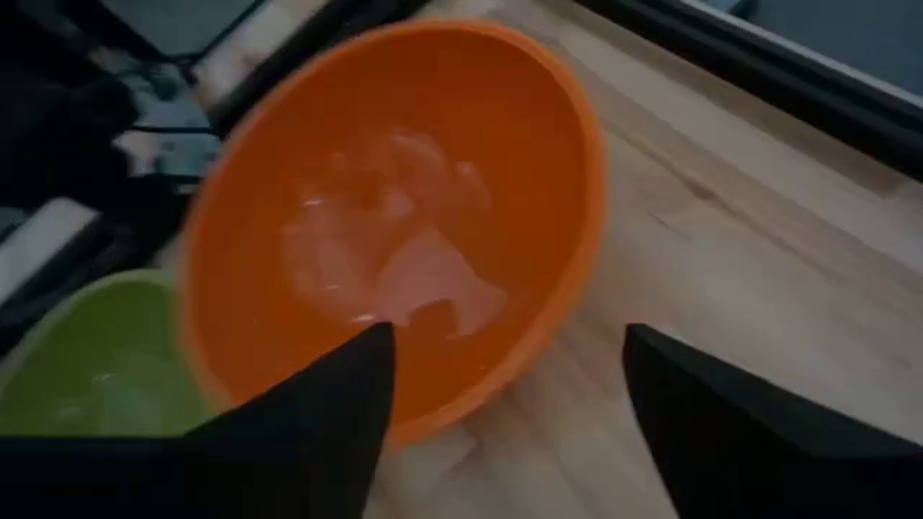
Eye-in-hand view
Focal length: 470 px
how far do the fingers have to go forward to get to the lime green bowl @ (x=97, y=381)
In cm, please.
19.4 centimeters
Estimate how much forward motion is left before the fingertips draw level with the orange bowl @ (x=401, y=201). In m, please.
0.196 meters
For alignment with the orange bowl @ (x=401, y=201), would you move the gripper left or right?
left
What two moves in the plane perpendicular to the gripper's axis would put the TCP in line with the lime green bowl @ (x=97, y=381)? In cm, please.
28.3 centimeters left, 14.7 centimeters down
